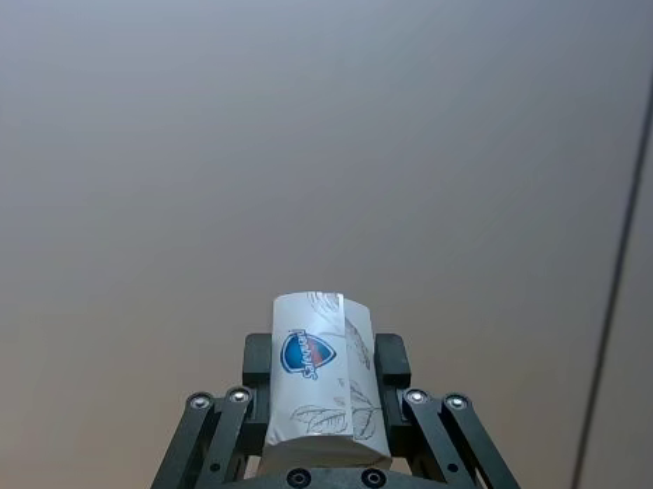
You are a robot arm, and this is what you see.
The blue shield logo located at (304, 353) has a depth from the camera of 0.159 m.
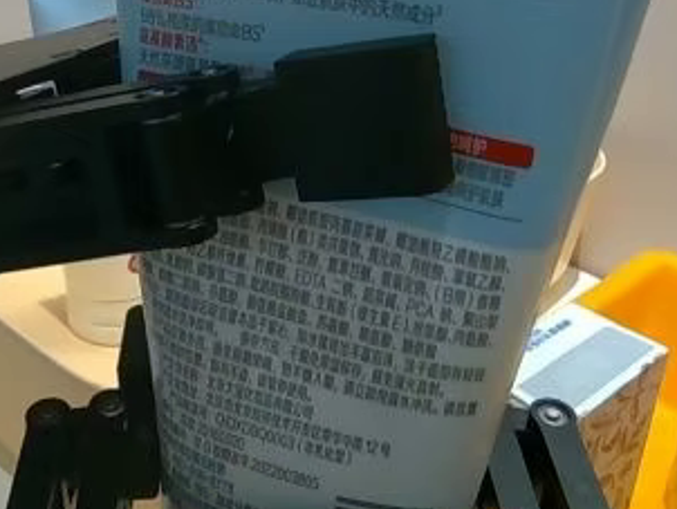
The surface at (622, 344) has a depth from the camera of 0.288 m.
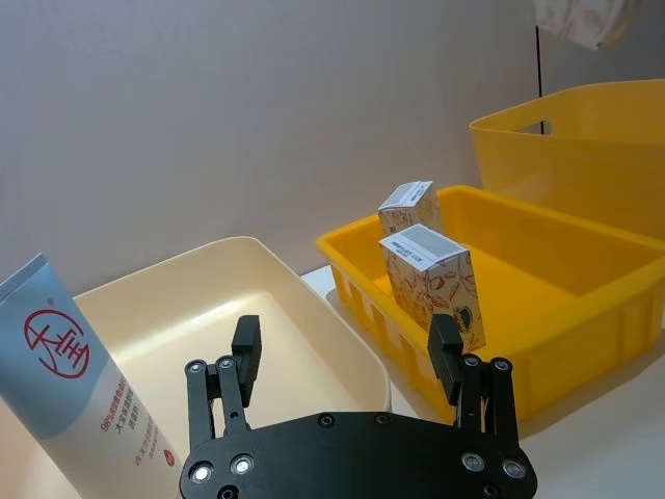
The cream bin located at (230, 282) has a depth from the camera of 0.473 m.
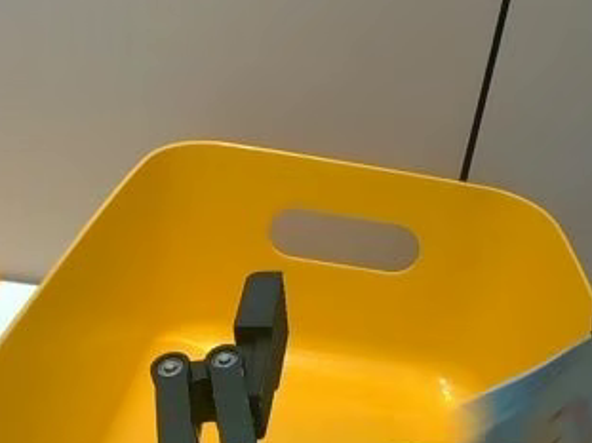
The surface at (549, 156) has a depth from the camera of 0.404 m.
